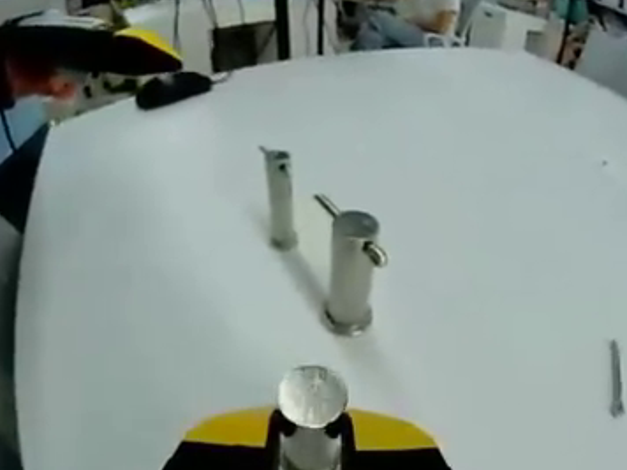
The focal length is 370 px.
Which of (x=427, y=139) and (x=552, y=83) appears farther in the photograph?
(x=552, y=83)

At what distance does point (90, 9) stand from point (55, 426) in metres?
3.81

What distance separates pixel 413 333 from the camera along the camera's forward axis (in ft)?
0.61

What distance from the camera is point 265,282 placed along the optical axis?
0.21m

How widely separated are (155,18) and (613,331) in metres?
2.06

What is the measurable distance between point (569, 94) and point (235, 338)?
763 millimetres

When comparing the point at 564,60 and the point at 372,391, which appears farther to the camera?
the point at 564,60

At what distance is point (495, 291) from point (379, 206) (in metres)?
0.10

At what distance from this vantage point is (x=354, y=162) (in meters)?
0.32

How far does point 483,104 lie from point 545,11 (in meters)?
4.27

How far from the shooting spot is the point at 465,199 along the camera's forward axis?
278mm

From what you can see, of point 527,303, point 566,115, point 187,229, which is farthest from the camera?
point 566,115

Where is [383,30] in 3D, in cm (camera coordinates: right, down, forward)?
(41.1, -119.0, 191.8)

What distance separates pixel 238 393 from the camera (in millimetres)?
159

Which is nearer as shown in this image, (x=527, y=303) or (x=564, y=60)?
(x=527, y=303)

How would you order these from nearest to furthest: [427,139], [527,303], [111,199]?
[527,303]
[111,199]
[427,139]

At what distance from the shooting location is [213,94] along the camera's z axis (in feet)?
1.54

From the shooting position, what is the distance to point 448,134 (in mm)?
372

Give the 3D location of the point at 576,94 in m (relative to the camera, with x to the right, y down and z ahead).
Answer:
(0.542, -0.293, 0.587)

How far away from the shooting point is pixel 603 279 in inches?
8.32

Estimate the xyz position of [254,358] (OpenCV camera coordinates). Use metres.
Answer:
(-0.029, 0.060, 0.175)

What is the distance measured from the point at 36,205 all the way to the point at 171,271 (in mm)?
191

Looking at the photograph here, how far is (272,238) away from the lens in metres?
0.23
